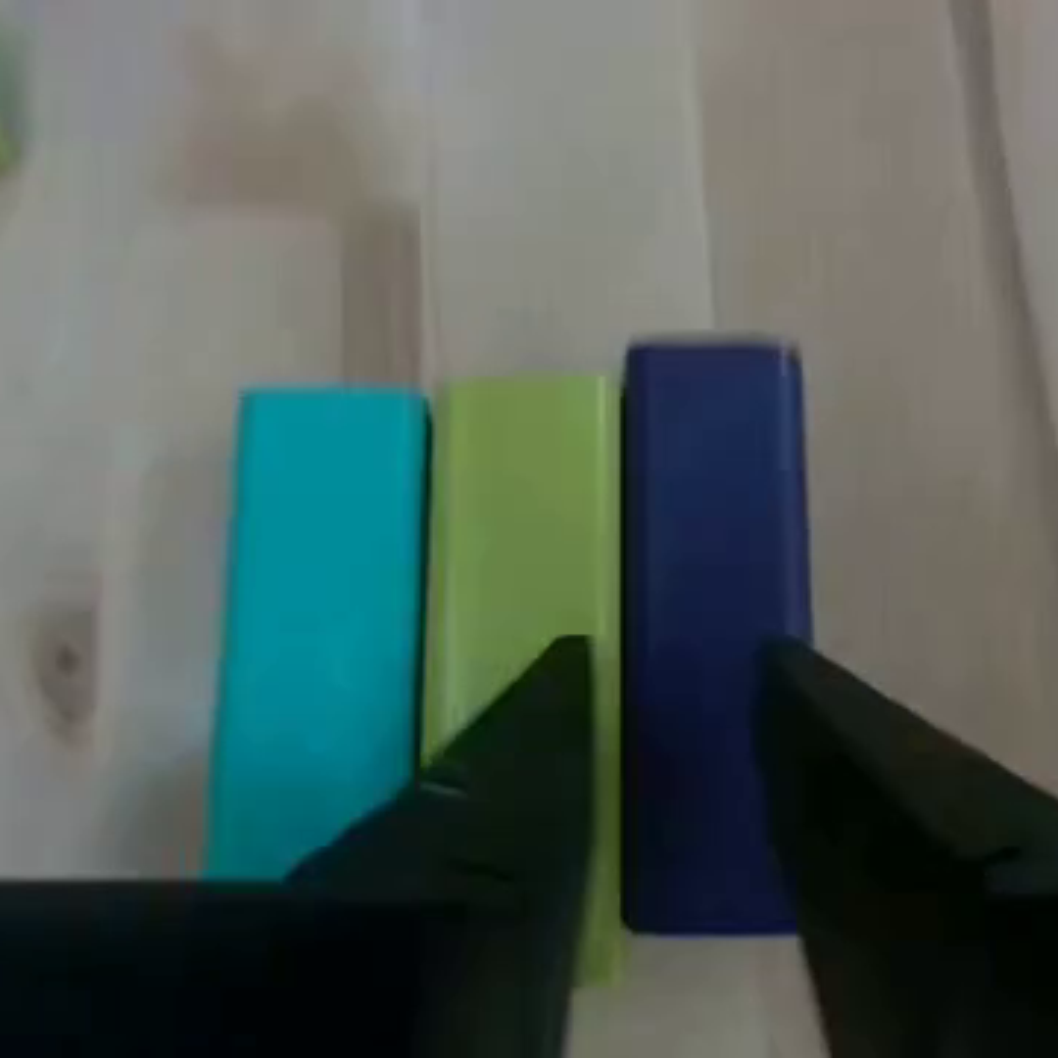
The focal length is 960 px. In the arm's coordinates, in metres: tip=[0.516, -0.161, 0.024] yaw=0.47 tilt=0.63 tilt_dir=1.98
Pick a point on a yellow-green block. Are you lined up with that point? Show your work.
Yellow-green block: pixel (527, 427)
Going straight down, the gripper lands at: (683, 695)
Gap right in the picture ≈ -0.020 m
Gap up in the picture ≈ 0.035 m
Picture right, in the arm's axes = (cos(yaw), sin(yaw)) = (cos(0.47), sin(0.47)) = (0.892, 0.453)
Picture up, in the arm's axes = (-sin(yaw), cos(yaw)) = (-0.453, 0.892)
Move = gap right × picture right + gap up × picture up = -0.020 × (0.892, 0.453) + 0.035 × (-0.453, 0.892) = (-0.034, 0.022) m
Target = tip + move = (0.516, -0.161) + (-0.034, 0.022) = (0.482, -0.139) m
Distance to move = √((-0.034)² + 0.022²) = 0.040 m
Lined up (within 0.02 m)? 0.040 ≥ 0.02, so no
